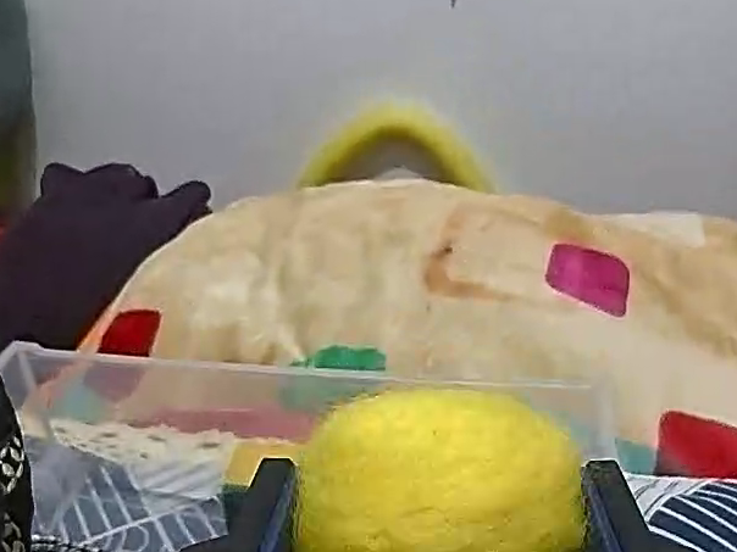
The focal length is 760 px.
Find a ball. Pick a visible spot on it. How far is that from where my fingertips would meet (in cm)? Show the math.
Where the fingertips would meet: at (439, 509), depth ≈ 12.9 cm
Ball: at (441, 522), depth ≈ 9.4 cm
Forward = object depth - fingertip depth = 9.4 - 12.9 = -3.5 cm
Right of the fingertips ≈ 0.0 cm
Down from the fingertips ≈ -0.8 cm
Total distance = sqrt(forward^2 + right^2 + down^2) = sqrt((-3.5)^2 + 0.0^2 + (-0.8)^2) = 3.6 cm
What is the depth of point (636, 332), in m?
0.67
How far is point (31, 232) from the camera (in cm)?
76.4
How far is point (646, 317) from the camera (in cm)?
69.7
